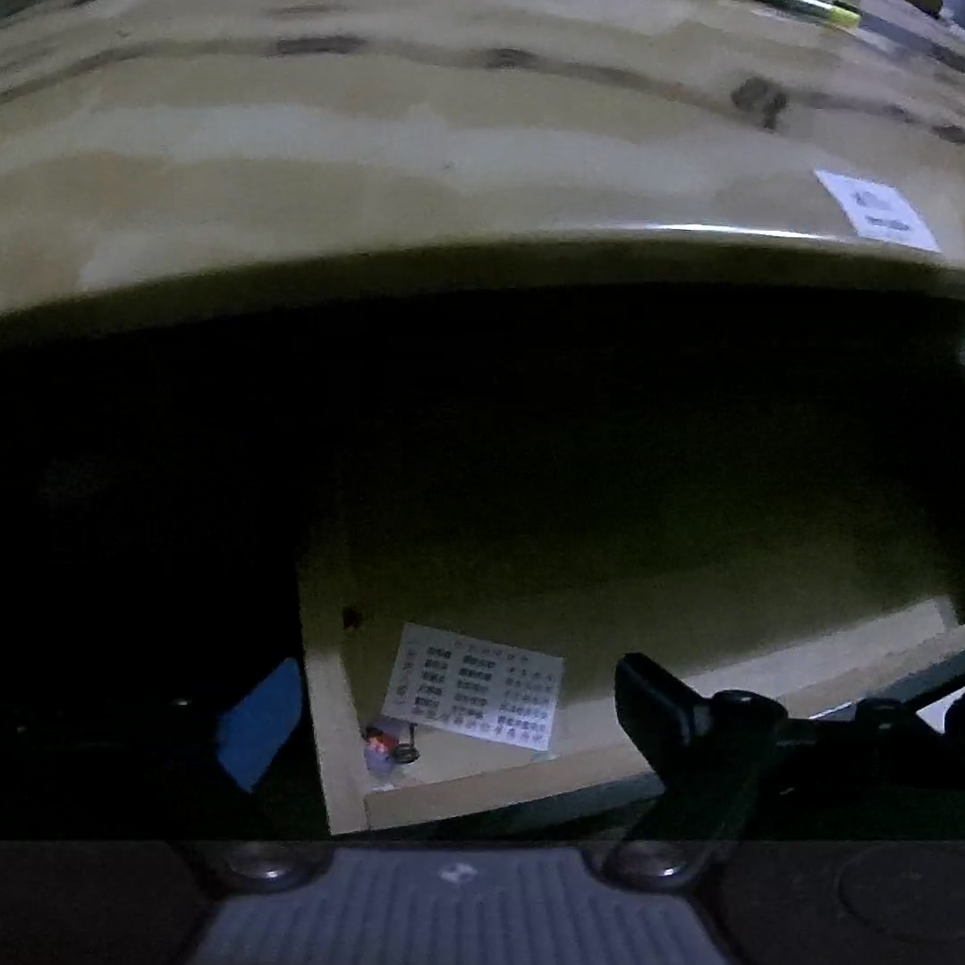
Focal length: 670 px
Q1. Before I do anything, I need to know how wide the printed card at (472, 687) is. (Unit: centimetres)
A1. roughly 5.3cm

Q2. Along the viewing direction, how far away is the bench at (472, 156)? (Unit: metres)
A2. roughly 0.150m

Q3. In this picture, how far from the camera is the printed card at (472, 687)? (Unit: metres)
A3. roughly 0.342m

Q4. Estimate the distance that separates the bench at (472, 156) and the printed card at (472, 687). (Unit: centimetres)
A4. roughly 26.4cm

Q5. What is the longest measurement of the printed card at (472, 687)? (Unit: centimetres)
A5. roughly 8.9cm

